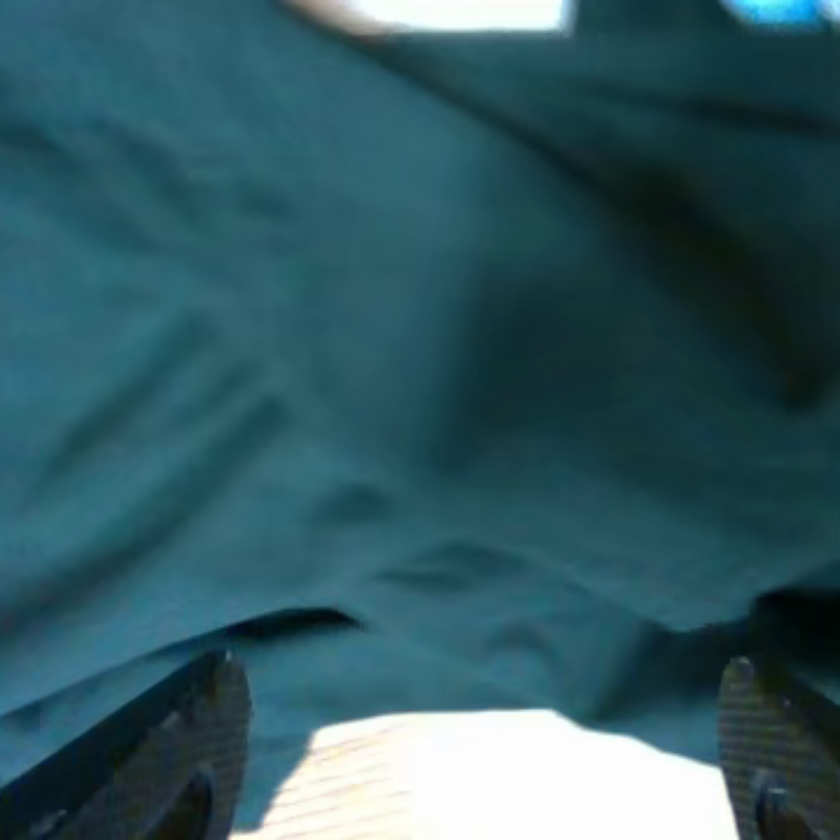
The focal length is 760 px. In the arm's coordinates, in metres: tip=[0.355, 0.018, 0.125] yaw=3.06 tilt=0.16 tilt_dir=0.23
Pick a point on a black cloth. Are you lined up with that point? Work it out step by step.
Black cloth: at (474, 372)
Where the gripper would land: (554, 336)
Error right in the picture ~ -0.022 m
Error up in the picture ~ -0.013 m
Picture right, in the arm's axes = (cos(yaw), sin(yaw)) = (cos(3.06), sin(3.06)) = (-0.997, 0.082)
Picture up, in the arm's axes = (-sin(yaw), cos(yaw)) = (-0.082, -0.997)
Move = error right * picture right + error up * picture up = -0.022 * (-0.997, 0.082) + (-0.013) * (-0.082, -0.997) = (0.023, 0.011) m
New position = tip + move = (0.355, 0.018) + (0.023, 0.011) = (0.378, 0.029) m
Distance to move = sqrt(0.023**2 + 0.011**2) = 0.025 m
Lined up (within 0.02 m)? 0.025 >= 0.02, so no
